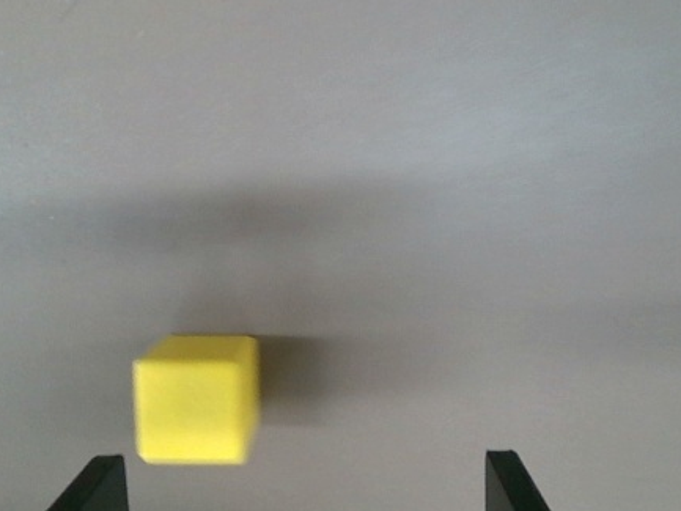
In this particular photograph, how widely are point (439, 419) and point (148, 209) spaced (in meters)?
0.193

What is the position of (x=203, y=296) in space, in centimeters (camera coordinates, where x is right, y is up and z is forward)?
(-7.4, -2.2, 33.0)

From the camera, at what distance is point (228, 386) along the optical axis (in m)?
0.274

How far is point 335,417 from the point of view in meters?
0.335

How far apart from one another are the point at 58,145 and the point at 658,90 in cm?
31.1

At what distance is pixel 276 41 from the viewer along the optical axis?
1.010 feet

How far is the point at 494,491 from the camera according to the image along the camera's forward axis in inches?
5.44

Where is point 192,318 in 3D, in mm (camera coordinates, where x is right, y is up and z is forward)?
(-80, -34, 332)

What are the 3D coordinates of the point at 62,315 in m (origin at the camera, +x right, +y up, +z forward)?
(-0.154, -0.033, 0.337)

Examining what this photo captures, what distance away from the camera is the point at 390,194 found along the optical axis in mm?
315

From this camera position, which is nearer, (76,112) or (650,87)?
(650,87)

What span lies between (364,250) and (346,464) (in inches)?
4.71

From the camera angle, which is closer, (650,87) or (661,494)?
(650,87)

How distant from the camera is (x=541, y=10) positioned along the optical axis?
0.297 m

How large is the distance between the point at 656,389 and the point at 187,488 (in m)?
0.262

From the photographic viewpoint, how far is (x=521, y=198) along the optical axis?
0.311m

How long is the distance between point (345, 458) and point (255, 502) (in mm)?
58

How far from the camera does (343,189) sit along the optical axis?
1.038ft

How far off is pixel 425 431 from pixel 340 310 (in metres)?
0.081

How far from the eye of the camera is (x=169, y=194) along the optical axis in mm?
323
